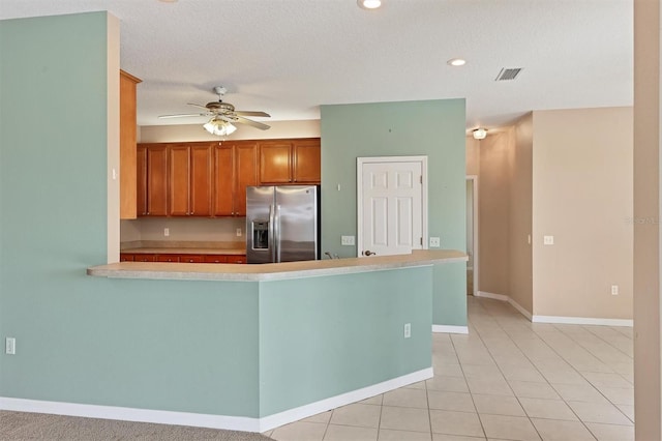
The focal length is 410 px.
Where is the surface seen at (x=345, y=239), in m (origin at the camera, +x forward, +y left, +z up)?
(5.18, -0.19, -0.24)

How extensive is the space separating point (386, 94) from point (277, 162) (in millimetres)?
1843

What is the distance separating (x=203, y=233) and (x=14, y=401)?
3.63 m

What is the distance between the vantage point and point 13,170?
2.95 metres

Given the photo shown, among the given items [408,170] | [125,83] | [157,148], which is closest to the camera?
[125,83]

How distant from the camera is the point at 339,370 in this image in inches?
117

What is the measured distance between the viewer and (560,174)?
541 centimetres

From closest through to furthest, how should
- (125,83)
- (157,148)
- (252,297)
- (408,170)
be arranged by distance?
(252,297) → (125,83) → (408,170) → (157,148)

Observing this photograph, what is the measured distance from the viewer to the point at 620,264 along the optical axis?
5.25 meters

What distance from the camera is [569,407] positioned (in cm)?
297

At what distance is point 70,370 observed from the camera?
9.26ft

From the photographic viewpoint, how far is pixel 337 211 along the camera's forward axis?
17.1ft

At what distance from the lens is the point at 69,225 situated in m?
2.88

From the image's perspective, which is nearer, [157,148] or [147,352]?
[147,352]

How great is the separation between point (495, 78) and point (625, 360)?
305cm

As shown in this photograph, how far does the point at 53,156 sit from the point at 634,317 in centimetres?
373

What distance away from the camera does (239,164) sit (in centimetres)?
584

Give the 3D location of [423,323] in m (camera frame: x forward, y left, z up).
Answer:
(3.48, -0.79, -0.88)

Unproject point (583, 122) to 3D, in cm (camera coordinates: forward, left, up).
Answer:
(533, -332, 128)

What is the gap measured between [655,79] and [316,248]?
3.85 m

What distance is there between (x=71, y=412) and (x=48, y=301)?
785mm

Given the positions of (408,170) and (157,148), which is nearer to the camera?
(408,170)

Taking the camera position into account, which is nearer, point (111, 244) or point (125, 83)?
point (111, 244)
